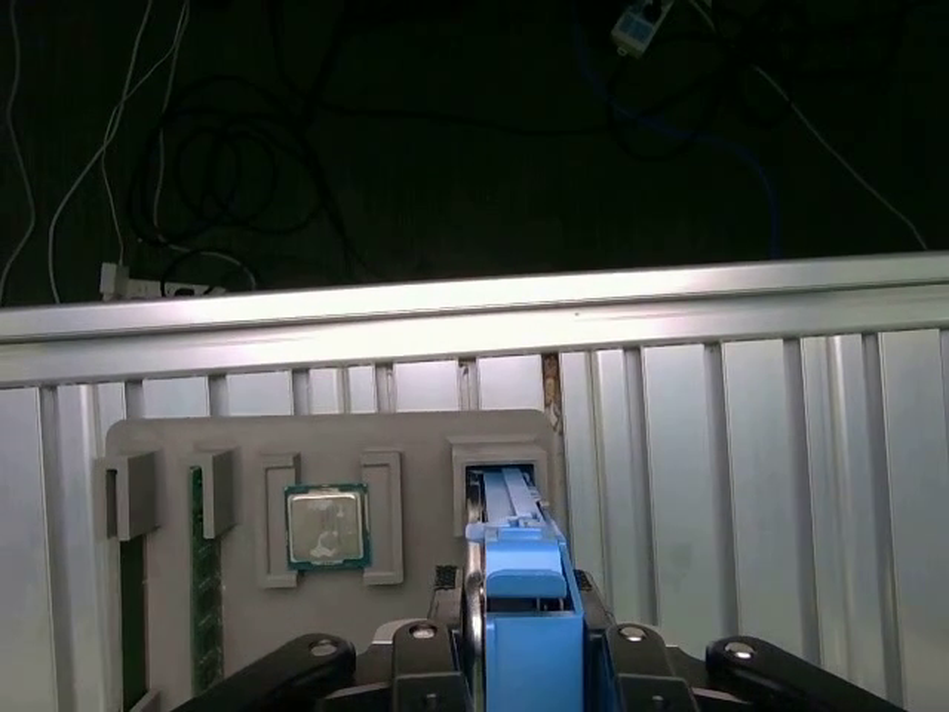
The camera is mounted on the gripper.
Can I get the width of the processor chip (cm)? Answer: 3.7 cm
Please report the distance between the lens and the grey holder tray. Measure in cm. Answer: 27.2 cm
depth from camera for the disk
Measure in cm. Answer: 12.4 cm
